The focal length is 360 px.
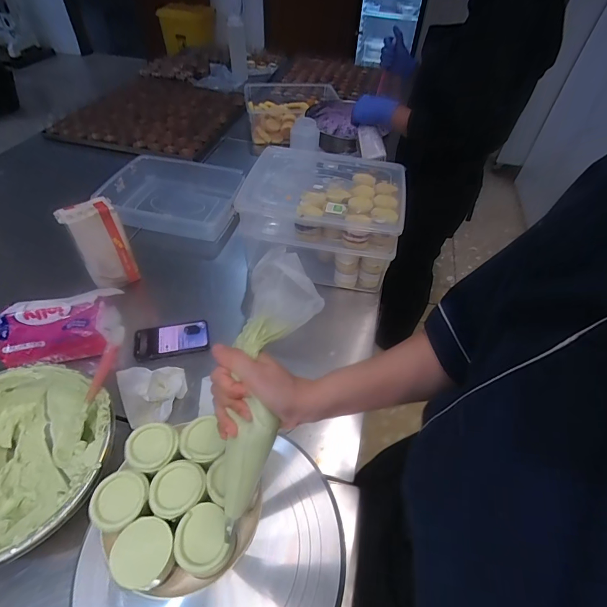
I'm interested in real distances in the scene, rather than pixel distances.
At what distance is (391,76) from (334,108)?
0.235 metres

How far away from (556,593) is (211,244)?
2.960 ft

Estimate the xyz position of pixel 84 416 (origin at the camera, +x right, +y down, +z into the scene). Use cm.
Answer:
(-33.5, 17.3, 54.8)

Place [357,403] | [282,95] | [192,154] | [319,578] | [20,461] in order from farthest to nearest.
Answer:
[282,95] > [192,154] > [20,461] > [319,578] > [357,403]

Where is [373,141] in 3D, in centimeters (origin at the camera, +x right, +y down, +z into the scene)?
(17.9, -41.7, 92.1)

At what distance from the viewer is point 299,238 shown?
76.8cm

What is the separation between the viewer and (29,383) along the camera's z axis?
1.898ft

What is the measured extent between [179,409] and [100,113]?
1245 mm

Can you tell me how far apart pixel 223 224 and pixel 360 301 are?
0.410 metres

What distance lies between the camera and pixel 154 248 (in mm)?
860

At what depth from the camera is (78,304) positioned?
679 mm

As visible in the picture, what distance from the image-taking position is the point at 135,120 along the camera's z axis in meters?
1.339

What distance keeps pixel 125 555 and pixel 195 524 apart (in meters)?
0.069

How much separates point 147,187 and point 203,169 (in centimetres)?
17.6

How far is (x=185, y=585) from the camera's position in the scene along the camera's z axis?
0.370 meters

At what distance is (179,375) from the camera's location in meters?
0.681

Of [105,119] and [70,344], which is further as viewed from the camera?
[105,119]

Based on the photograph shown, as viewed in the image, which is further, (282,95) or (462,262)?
(462,262)

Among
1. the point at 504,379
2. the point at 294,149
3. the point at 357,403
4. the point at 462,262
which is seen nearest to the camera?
the point at 504,379

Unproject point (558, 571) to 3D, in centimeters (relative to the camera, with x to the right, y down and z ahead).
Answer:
(12.0, 12.7, 16.9)

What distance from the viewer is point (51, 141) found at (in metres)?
1.263

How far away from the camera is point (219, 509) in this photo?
0.375 metres

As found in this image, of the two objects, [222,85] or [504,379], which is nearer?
[504,379]
